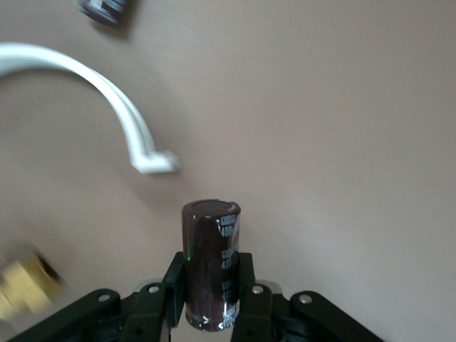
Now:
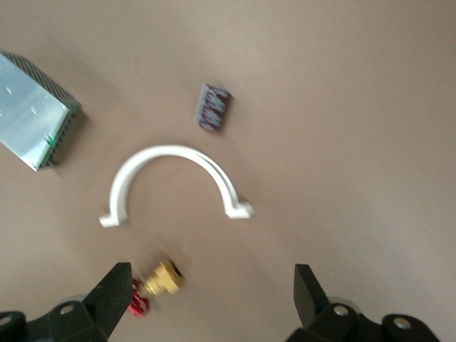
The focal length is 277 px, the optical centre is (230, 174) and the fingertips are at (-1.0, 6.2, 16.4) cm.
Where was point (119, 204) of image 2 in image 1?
out of view
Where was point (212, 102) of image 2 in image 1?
out of view
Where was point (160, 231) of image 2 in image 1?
[19, 203]
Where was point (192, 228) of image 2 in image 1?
[77, 194]
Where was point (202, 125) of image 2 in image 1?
[90, 8]
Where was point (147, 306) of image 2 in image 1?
out of view
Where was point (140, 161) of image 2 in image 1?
out of view
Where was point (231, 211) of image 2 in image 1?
[142, 161]
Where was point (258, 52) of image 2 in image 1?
out of view
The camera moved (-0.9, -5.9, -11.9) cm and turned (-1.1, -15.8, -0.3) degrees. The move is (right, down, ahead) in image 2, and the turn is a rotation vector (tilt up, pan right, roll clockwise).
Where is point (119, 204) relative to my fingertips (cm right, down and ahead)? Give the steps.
Same point in image 1: out of view, so can't triangulate
Depth by eye ≈ 36.3 cm
Right of the camera = (x - centre x) * depth / focal length = (119 - 230) * 36.3 / 277 = -14.5 cm
Down from the camera = (y - centre y) * depth / focal length = (204 - 174) * 36.3 / 277 = 3.9 cm
Offset = (right, down, depth) - fingertips = (-14.5, 3.9, 36.3) - (-1.0, 6.2, 16.4) = (-13.5, -2.3, 19.9) cm
Is that point where the fingertips would close? no
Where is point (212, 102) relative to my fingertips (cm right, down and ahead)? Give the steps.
Same point in image 1: out of view, so can't triangulate
Depth by eye ≈ 30.5 cm
Right of the camera = (x - centre x) * depth / focal length = (212 - 230) * 30.5 / 277 = -2.0 cm
Down from the camera = (y - centre y) * depth / focal length = (102 - 174) * 30.5 / 277 = -7.9 cm
Offset = (right, down, depth) - fingertips = (-2.0, -7.9, 30.5) - (-1.0, 6.2, 16.4) = (-1.0, -14.1, 14.1) cm
Is that point where the fingertips would close? no
